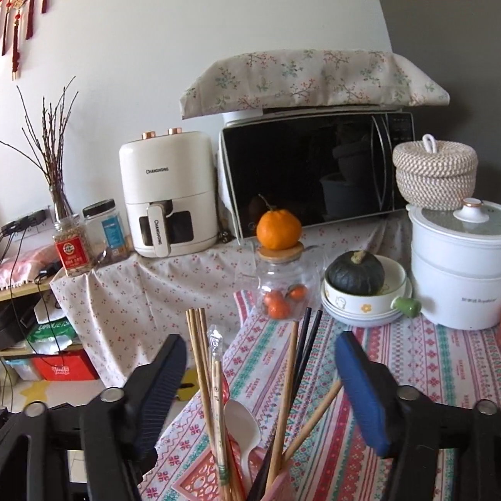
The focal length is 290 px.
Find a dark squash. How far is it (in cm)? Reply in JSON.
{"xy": [357, 273], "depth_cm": 46.7}
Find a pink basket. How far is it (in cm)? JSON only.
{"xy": [197, 484], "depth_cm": 25.0}
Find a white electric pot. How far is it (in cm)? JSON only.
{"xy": [466, 253], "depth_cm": 34.3}
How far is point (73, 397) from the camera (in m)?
0.757
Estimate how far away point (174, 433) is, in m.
0.331
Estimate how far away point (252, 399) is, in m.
0.378
